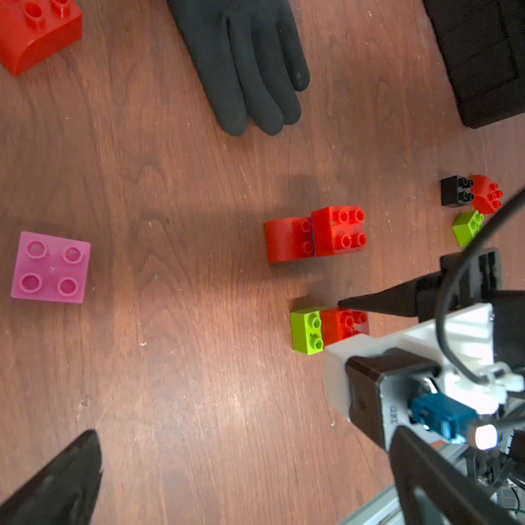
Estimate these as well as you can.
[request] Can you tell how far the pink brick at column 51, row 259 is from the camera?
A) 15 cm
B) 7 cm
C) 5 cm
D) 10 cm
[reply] A
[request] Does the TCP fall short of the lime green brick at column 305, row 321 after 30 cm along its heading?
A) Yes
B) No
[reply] B
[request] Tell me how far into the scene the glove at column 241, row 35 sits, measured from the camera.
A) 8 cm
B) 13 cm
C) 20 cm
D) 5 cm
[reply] C
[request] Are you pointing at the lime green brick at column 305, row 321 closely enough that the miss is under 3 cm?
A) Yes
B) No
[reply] B
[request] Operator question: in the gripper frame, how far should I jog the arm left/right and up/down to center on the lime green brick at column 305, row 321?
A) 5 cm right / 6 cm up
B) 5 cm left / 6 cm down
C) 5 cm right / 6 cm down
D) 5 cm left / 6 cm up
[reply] C
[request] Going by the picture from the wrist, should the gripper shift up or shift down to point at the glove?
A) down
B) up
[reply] B
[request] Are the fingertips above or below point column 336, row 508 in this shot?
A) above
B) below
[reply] A
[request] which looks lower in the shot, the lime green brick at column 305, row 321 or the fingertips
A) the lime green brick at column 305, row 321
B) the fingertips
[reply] B
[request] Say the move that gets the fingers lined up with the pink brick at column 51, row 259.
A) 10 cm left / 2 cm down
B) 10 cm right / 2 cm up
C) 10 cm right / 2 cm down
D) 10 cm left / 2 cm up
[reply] D
